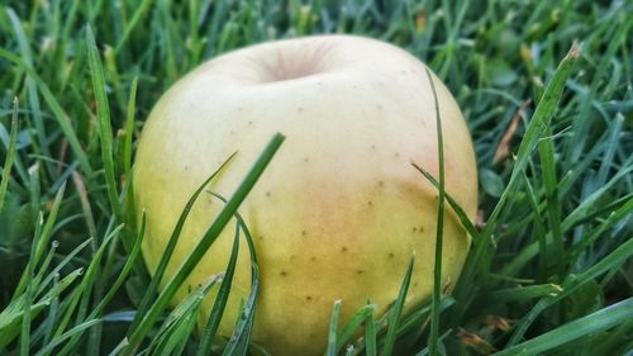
depth reading for the apple seen at (312, 180) ... 27 cm
distance camera to the curved grass blade seen at (519, 165) ... 28 cm
distance camera to the spot at pixel (0, 238) ... 31 cm
